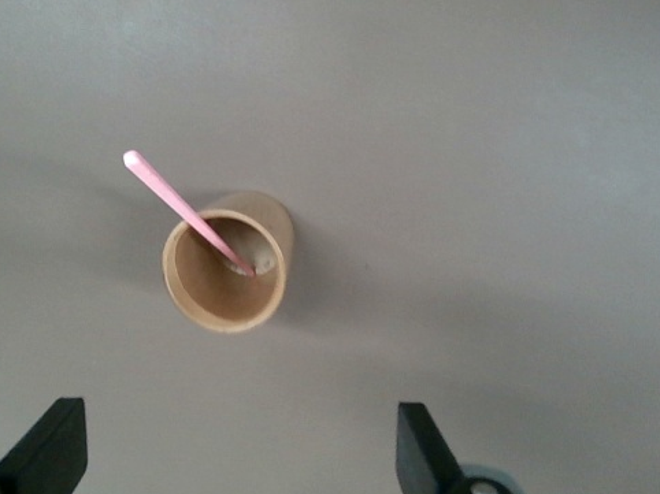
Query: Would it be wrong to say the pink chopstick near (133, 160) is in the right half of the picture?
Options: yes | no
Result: yes
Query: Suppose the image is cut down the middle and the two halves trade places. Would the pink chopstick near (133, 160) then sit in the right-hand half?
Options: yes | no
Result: yes
